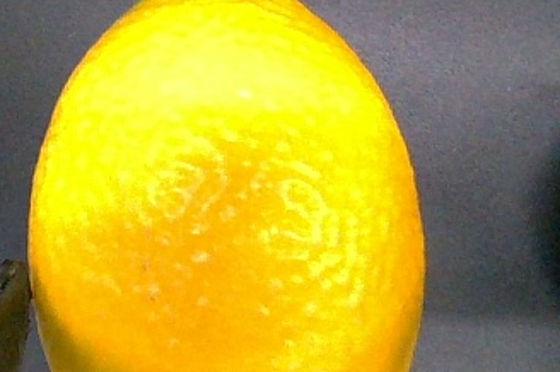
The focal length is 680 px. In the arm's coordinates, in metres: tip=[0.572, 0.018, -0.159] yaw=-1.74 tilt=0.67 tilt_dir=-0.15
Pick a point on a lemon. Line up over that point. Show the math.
Lemon: pixel (227, 244)
Spot straight below the gripper: (298, 286)
Offset right in the picture ~ -0.009 m
Offset up in the picture ~ 0.007 m
Picture right, in the arm's axes = (cos(yaw), sin(yaw)) = (cos(-1.74), sin(-1.74)) = (-0.168, -0.986)
Picture up, in the arm's axes = (-sin(yaw), cos(yaw)) = (0.986, -0.168)
Move = offset right * picture right + offset up * picture up = -0.009 * (-0.168, -0.986) + 0.007 * (0.986, -0.168) = (0.008, 0.008) m
Goal = tip + move = (0.572, 0.018) + (0.008, 0.008) = (0.580, 0.026) m
Distance to move = sqrt(0.008**2 + 0.008**2) = 0.011 m
Already lined up (within 0.02 m)? 0.011 < 0.02, so yes
